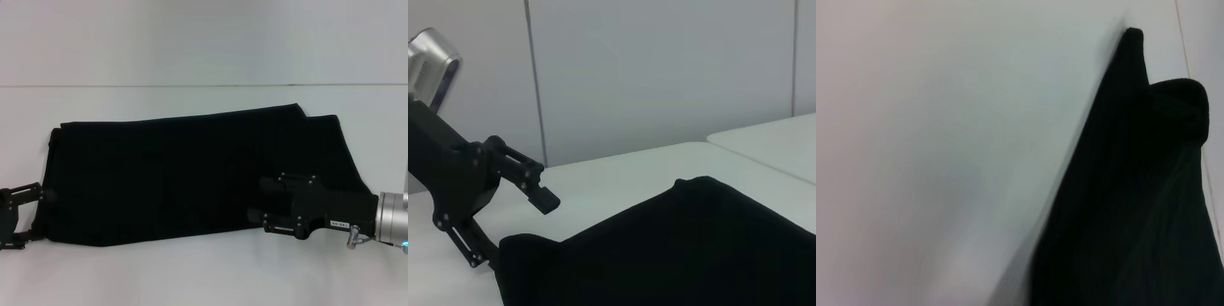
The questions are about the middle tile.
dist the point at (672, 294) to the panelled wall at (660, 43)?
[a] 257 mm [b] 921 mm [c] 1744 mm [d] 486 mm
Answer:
d
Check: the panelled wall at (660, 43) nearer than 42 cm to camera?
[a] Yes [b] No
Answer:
b
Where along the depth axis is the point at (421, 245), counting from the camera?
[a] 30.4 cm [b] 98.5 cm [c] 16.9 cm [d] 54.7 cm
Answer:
d
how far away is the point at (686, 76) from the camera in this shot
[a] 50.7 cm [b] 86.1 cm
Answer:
b
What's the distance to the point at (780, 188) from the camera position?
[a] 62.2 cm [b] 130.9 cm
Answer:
a
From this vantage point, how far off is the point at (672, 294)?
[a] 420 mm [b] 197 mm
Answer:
a
